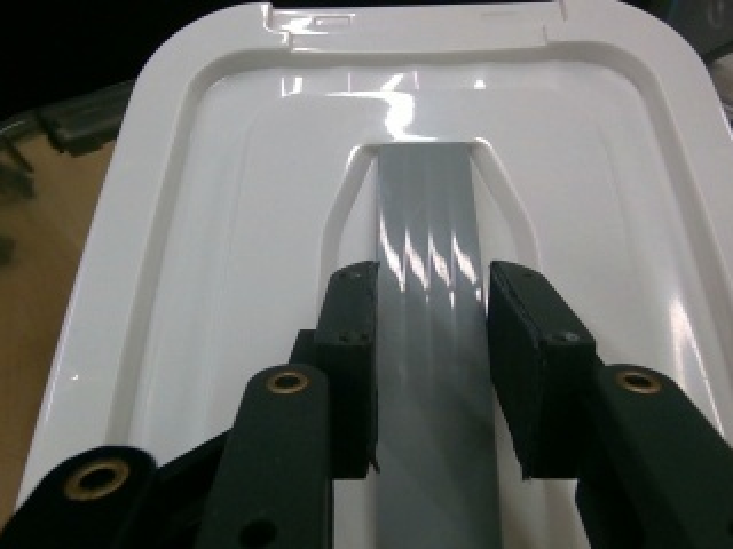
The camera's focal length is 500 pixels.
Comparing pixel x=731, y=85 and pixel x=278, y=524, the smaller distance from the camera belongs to pixel x=278, y=524.
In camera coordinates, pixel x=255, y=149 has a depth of 0.162 meters.
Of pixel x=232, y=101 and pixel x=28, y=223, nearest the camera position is pixel x=232, y=101.
